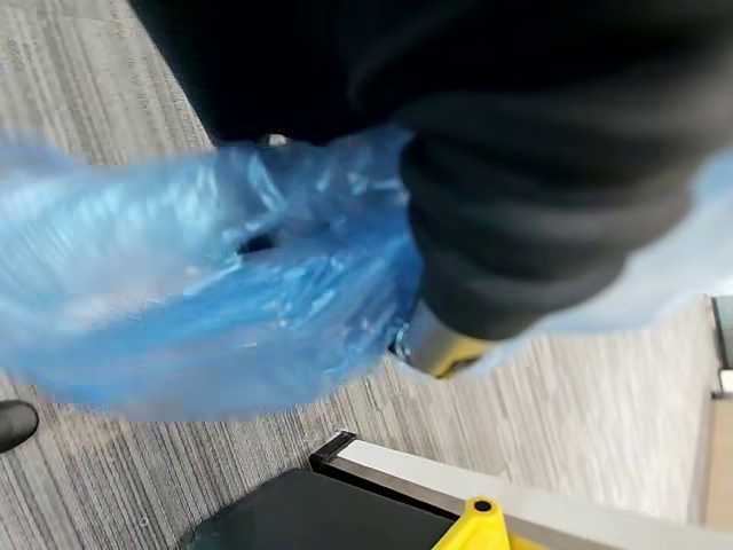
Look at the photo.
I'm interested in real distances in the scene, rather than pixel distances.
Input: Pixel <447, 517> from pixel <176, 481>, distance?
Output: 41.4 cm.
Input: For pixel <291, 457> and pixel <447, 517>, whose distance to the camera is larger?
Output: Pixel <291, 457>.
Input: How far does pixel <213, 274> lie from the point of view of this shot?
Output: 11.0 cm.
